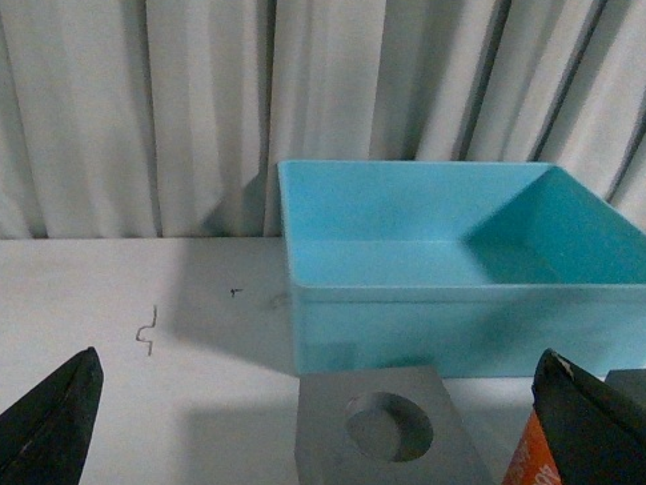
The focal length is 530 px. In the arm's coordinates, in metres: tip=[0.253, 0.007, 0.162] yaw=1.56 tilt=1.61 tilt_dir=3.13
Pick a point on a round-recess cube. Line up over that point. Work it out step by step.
Round-recess cube: at (392, 463)
Where the gripper would land: below the image
Gap right in the image ≈ 0.070 m
Gap up in the image ≈ 0.117 m
Image right, in the arm's axes = (cos(yaw), sin(yaw)) = (cos(1.56), sin(1.56)) = (0.011, 1.000)
Image up, in the arm's axes = (-sin(yaw), cos(yaw)) = (-1.000, 0.011)
Move = gap right × image right + gap up × image up = 0.070 × (0.011, 1.000) + 0.117 × (-1.000, 0.011) = (-0.116, 0.071) m
Target = tip + move = (0.253, 0.007) + (-0.116, 0.071) = (0.137, 0.078) m
Length of the move = √((-0.116)² + 0.071²) = 0.136 m
Lined up before moving (within 0.02 m)? 0.136 ≥ 0.02, so no
